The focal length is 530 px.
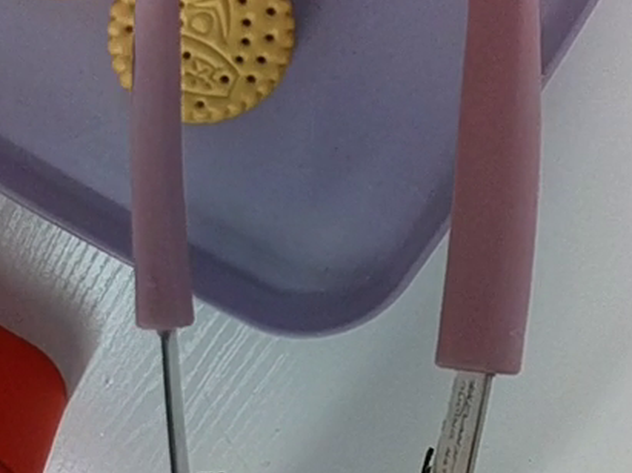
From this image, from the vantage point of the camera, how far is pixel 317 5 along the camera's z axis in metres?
0.13

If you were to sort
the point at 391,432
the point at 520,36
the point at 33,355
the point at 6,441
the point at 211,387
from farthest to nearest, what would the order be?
the point at 391,432 > the point at 211,387 > the point at 33,355 > the point at 6,441 > the point at 520,36

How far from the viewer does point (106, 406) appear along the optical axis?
17.2 centimetres

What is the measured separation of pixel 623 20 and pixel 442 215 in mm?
97

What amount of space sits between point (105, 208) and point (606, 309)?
191 millimetres

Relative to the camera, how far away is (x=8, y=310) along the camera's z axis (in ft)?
0.50

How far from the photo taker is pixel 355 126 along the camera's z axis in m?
0.15

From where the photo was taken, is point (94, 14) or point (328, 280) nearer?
point (94, 14)

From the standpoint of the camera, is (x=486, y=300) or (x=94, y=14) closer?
(x=486, y=300)

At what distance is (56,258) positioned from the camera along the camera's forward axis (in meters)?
0.15

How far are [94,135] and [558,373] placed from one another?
0.20m

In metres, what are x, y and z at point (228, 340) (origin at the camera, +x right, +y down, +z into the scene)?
(-0.029, 0.034, 0.170)

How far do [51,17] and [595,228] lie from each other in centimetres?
19.3

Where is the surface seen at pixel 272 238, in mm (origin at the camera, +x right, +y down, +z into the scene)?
(-13, 1, 156)

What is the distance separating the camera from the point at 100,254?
0.15m

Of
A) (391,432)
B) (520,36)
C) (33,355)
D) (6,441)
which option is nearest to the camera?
(520,36)

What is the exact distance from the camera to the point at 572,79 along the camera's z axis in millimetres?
156

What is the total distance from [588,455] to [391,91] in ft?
0.69

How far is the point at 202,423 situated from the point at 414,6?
15.5 centimetres

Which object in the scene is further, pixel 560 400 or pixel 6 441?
pixel 560 400

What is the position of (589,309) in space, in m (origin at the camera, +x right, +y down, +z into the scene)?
(0.110, 0.030, 0.193)

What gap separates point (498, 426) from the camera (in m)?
0.21

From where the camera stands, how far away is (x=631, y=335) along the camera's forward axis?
0.20 meters
